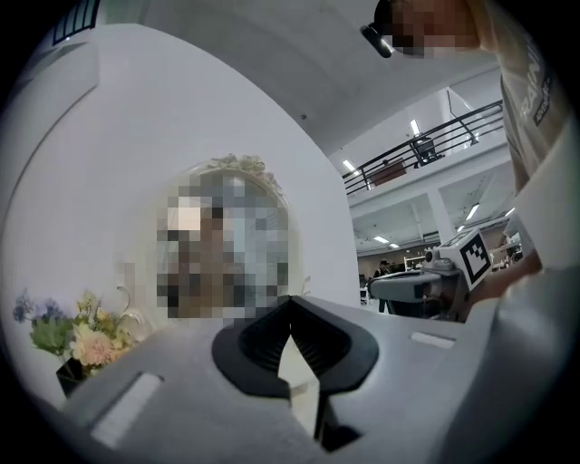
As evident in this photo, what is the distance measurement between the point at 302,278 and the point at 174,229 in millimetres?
473

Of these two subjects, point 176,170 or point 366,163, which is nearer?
point 176,170

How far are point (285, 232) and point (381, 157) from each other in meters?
3.83

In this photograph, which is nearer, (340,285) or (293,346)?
(293,346)

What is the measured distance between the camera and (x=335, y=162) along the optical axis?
478.8 cm

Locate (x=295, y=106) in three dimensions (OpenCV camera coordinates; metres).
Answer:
(0.170, -3.697, 3.264)

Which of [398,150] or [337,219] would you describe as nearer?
[337,219]

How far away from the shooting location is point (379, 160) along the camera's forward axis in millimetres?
3094

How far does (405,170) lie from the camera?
2364mm

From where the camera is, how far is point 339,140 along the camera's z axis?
4005 mm

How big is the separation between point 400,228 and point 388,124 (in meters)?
3.38

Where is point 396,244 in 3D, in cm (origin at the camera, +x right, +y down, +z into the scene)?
(479.7, 64.2, 526.7)

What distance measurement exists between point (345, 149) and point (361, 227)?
110.10 inches

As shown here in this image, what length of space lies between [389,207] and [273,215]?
116.90 inches

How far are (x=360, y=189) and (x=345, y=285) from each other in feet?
10.00

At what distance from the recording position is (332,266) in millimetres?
729

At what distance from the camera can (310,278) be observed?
0.57m

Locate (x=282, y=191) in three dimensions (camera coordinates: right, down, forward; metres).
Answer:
(-0.034, -0.167, 0.582)

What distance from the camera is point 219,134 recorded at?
47.0cm

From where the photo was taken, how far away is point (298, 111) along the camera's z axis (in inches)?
133.82

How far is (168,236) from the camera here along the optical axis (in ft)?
0.95

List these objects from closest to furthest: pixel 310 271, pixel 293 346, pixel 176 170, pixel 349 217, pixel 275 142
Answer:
pixel 176 170 → pixel 293 346 → pixel 310 271 → pixel 275 142 → pixel 349 217

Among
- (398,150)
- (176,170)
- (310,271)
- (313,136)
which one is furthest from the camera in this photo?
(313,136)
